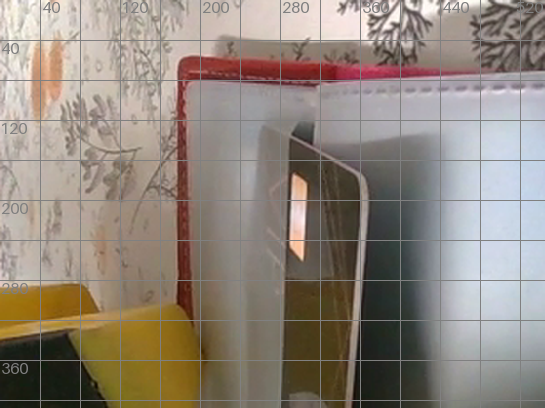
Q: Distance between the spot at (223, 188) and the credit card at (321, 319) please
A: The distance of the spot at (223, 188) from the credit card at (321, 319) is about 5.3 centimeters.
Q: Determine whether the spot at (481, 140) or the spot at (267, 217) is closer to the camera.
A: Between the spot at (481, 140) and the spot at (267, 217), the one more in the foreground is the spot at (481, 140).
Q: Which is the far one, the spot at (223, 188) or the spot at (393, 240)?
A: Of the spot at (223, 188) and the spot at (393, 240), the one sitting further away is the spot at (223, 188).
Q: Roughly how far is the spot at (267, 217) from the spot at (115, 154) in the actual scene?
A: The distance of the spot at (267, 217) from the spot at (115, 154) is about 12.5 centimeters.
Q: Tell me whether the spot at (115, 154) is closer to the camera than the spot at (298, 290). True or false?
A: false
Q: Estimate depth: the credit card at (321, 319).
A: The range from the camera to the credit card at (321, 319) is 9.7 centimeters.
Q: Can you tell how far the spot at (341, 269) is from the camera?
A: From the look of it, the spot at (341, 269) is 8.8 centimeters from the camera.
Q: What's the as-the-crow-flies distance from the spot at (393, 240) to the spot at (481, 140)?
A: The distance of the spot at (393, 240) from the spot at (481, 140) is about 1.9 centimeters.
